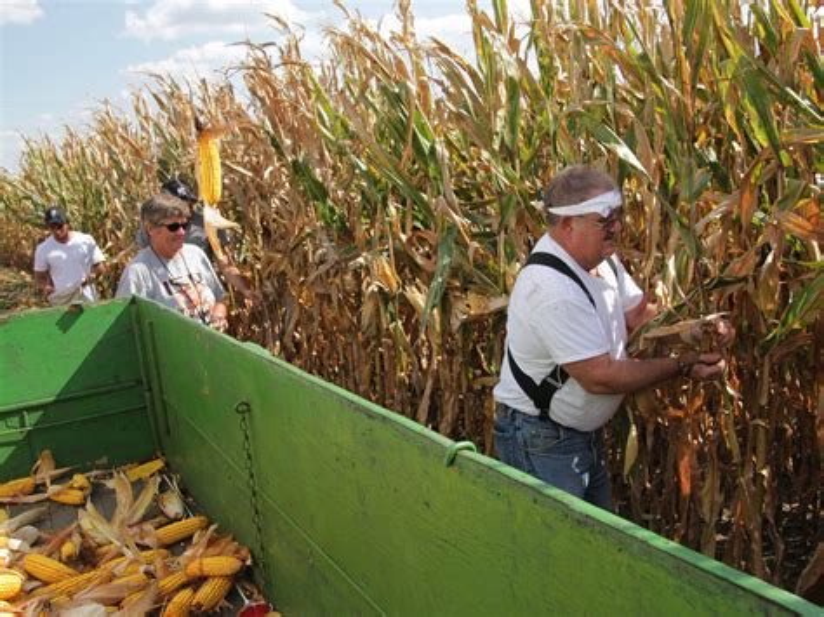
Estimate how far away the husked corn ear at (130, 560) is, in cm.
371.7
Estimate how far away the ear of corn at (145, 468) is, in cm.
474.2
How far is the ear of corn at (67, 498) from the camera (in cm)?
443.8
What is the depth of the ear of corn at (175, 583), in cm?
343.4
